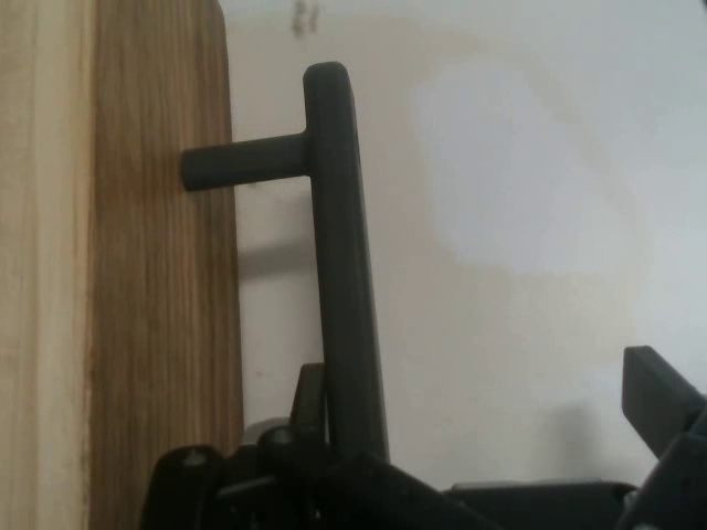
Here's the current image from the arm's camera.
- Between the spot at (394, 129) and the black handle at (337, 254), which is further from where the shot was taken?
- The spot at (394, 129).
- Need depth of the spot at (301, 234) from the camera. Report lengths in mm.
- 270 mm.
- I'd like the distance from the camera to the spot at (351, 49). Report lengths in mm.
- 290 mm.
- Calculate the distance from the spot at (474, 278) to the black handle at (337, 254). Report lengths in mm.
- 83 mm.
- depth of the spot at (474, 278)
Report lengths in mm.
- 254 mm.
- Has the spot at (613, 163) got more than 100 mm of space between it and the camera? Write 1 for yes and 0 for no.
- 1
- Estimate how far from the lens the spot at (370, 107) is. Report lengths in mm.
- 281 mm.
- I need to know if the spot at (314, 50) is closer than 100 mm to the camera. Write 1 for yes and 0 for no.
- 0
